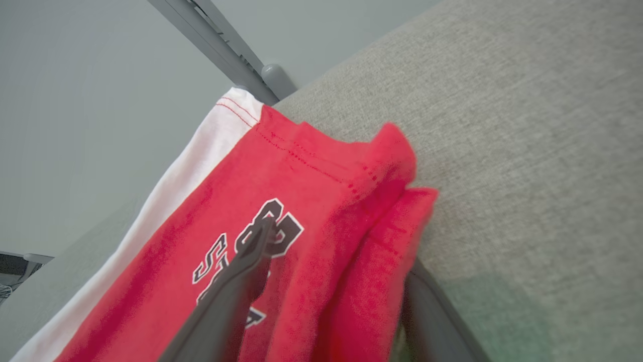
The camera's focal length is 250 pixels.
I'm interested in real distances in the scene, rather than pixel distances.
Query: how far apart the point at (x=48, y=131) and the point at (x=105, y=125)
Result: 10.8 cm.
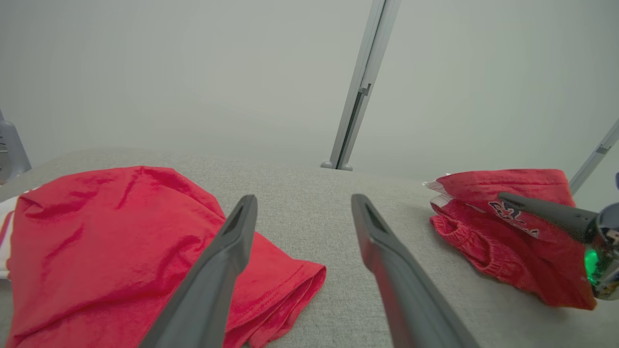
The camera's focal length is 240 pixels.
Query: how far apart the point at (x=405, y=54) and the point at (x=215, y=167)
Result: 61.4 cm.
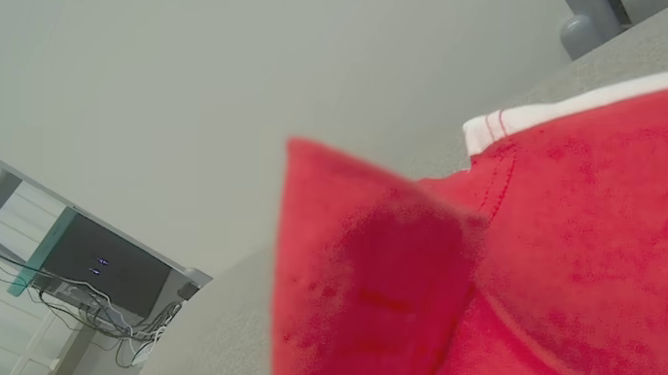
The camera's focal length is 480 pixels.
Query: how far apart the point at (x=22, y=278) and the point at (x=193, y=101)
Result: 138.0 cm.
